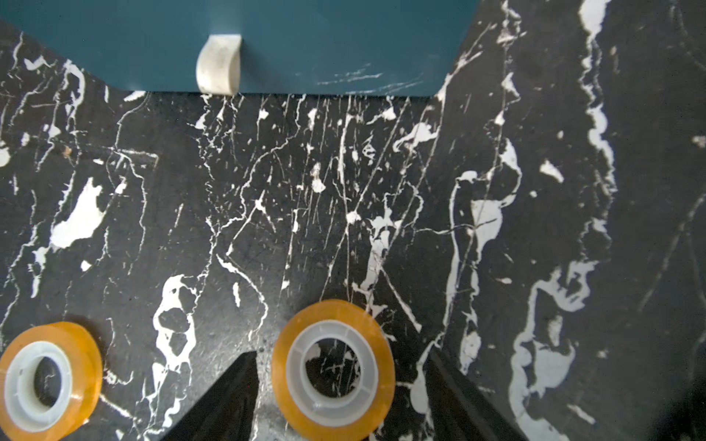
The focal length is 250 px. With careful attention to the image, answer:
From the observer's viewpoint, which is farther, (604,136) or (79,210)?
(79,210)

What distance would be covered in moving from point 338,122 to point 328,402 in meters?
0.124

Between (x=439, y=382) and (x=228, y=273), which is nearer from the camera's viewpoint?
(x=439, y=382)

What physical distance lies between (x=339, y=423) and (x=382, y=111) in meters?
0.135

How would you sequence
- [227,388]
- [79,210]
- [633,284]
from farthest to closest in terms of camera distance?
[79,210] → [633,284] → [227,388]

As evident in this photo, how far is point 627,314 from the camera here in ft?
0.332

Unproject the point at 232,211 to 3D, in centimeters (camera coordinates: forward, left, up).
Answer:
(12.9, 5.7, 0.6)

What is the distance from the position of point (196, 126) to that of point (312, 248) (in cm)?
9.3

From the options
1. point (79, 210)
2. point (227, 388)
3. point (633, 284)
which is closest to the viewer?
point (227, 388)

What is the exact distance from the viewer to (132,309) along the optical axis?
130 mm

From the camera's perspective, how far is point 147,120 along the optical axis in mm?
144

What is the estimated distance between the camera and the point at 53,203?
0.475ft

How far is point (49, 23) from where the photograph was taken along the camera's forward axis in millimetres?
104

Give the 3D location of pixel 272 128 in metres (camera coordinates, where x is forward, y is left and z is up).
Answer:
(0.133, 0.038, 0.048)

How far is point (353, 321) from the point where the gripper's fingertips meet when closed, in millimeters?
18

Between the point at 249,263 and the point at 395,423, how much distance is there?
9.5cm

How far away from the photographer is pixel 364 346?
0.349 feet

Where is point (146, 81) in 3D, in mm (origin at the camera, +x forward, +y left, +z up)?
(134, 107, 72)

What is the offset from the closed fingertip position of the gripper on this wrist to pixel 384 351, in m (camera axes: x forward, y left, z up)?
(0.010, -0.017, 0.000)

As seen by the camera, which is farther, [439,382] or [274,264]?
[274,264]

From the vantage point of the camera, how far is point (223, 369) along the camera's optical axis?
12.0 cm

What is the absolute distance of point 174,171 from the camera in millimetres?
137

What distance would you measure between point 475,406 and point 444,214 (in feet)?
0.230

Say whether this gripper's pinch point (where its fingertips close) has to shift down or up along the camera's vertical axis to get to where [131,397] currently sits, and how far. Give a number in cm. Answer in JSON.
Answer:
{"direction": "down", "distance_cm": 3.1}

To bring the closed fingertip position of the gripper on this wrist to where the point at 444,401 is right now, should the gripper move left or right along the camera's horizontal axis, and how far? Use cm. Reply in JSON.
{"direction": "right", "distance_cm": 3.4}

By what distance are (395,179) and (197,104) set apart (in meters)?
0.118

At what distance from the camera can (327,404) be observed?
0.108 meters
